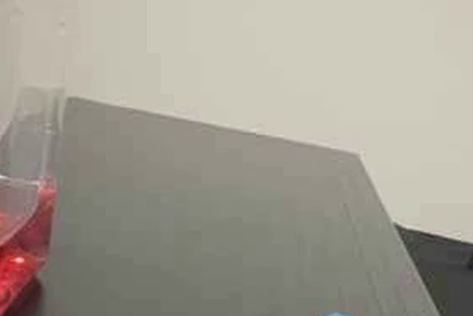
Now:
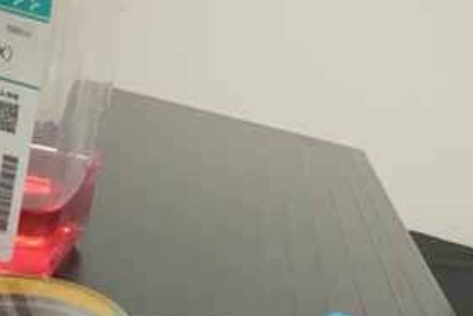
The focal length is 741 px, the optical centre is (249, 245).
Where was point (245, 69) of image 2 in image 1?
[239, 74]
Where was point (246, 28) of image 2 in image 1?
[239, 32]
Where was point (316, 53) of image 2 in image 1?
[311, 54]
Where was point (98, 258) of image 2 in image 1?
[60, 291]
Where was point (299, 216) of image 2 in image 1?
[285, 229]
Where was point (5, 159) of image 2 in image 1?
out of view
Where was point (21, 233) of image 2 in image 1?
out of view
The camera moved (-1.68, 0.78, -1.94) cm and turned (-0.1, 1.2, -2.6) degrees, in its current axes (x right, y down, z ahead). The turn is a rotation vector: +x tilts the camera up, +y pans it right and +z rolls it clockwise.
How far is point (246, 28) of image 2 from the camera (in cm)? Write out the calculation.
Same point in image 1: (239, 32)
Lens distortion: small
With the camera's turn undone = (239, 32) rotated by (0.1, -1.2, 2.6) degrees = (233, 30)
Parallax in x = 233 − 246 = -13 px
Pixels from centre = 233 − 249 = -16 px
Depth = (focal length × move right − pixels from centre × move ahead) ÷ parallax = (741 × (-1.68) − (-16) × (-1.94)) ÷ (-13) = (-1244.88 − 31.04) ÷ (-13) = -1275.92 ÷ (-13) = 98.1 cm
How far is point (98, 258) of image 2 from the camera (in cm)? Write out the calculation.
Same point in image 1: (60, 291)
Lens distortion: small
With the camera's turn undone = (60, 291) rotated by (0.1, -1.2, 2.6) degrees = (42, 281)
Parallax in x = 42 − 98 = -56 px
Pixels from centre = 42 − 249 = -207 px
Depth = (focal length × move right − pixels from centre × move ahead) ÷ parallax = (741 × (-1.68) − (-207) × (-1.94)) ÷ (-56) = (-1244.88 − 401.58) ÷ (-56) = -1646.46 ÷ (-56) = 29.4 cm
